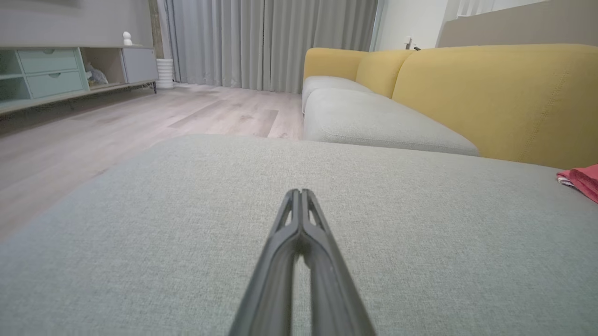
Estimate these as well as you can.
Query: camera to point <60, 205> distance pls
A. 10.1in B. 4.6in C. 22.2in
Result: A
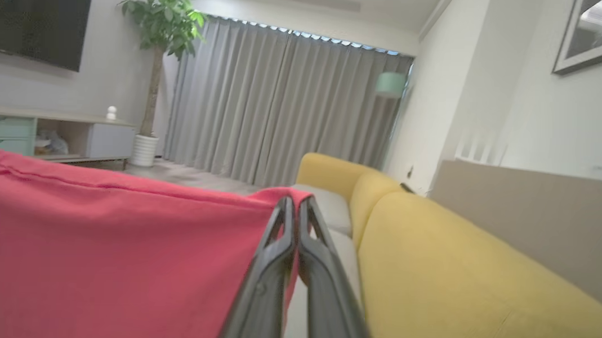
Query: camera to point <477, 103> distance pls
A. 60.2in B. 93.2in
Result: A
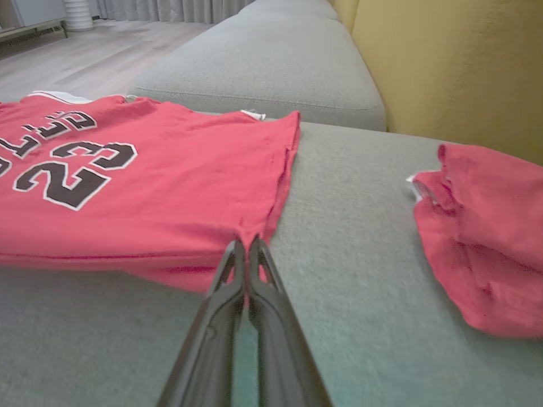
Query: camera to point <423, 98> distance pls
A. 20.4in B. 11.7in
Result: A
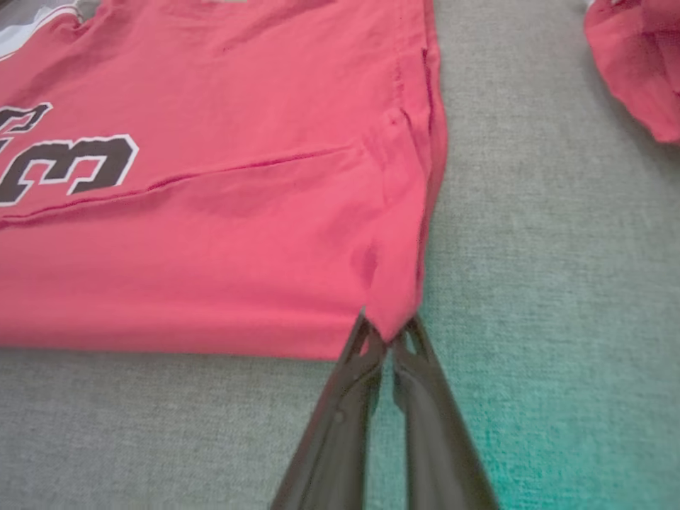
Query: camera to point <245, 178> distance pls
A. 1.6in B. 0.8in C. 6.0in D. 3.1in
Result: C
